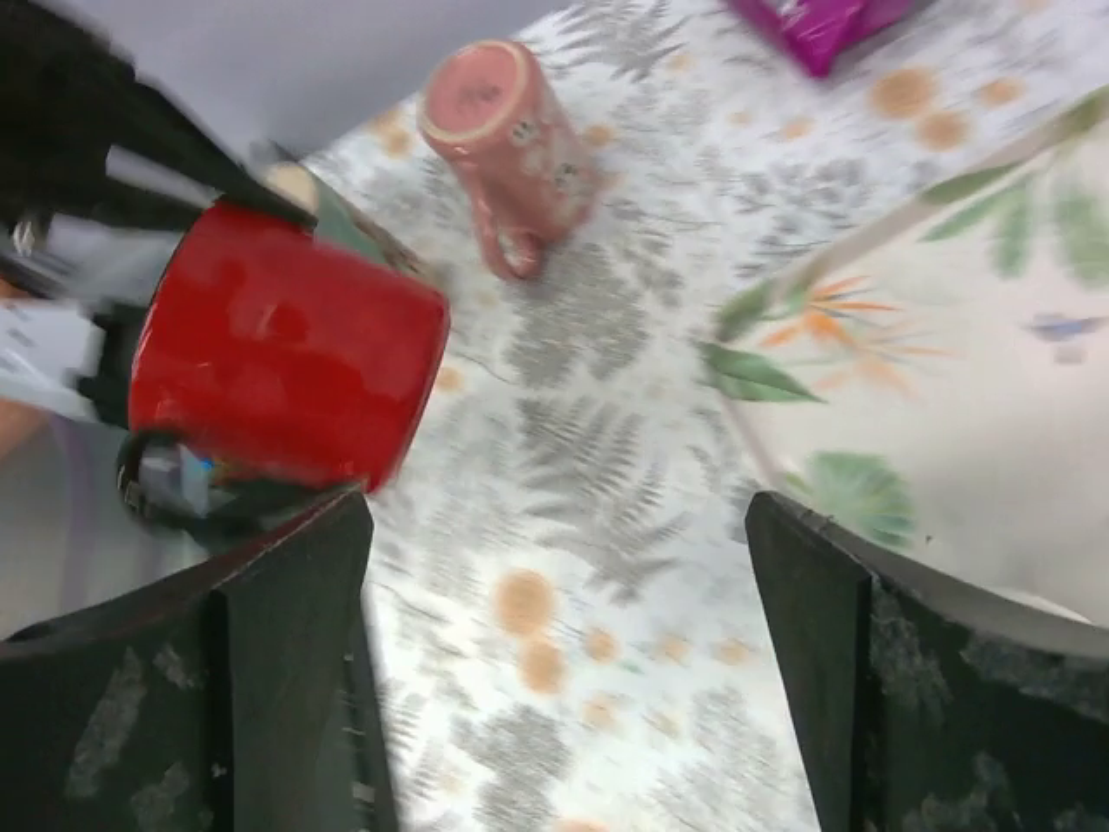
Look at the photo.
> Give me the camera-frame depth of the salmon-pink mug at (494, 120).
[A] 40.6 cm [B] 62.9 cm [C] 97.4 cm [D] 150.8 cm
A
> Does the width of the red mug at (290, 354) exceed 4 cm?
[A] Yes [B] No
A
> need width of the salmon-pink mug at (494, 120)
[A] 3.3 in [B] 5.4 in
A
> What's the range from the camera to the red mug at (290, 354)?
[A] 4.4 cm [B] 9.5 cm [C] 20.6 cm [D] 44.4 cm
C
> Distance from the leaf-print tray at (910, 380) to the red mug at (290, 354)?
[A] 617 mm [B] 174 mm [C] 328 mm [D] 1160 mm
C
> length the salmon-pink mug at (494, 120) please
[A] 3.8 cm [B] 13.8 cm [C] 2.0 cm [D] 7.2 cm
B
